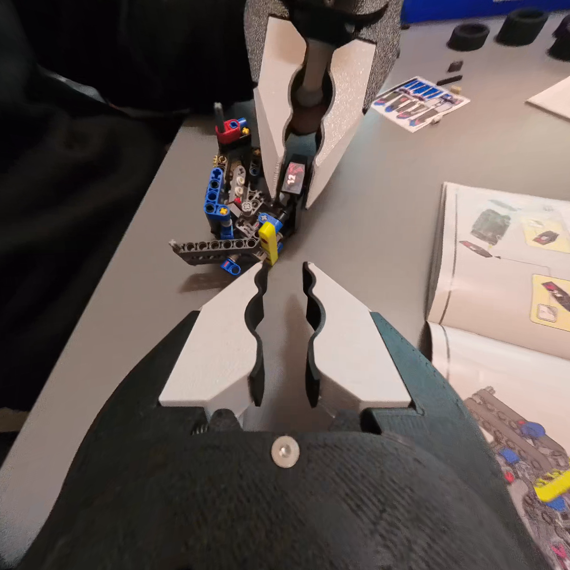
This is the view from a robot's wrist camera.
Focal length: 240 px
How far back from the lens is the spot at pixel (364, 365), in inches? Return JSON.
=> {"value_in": 2.9}
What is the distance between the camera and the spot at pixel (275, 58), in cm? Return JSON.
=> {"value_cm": 14.0}
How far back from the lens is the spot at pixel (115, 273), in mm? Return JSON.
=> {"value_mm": 207}
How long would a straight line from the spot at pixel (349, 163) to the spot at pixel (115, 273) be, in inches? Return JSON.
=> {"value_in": 9.5}
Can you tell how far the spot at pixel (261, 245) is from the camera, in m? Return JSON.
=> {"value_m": 0.163}
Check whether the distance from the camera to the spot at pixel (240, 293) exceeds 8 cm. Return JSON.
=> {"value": true}
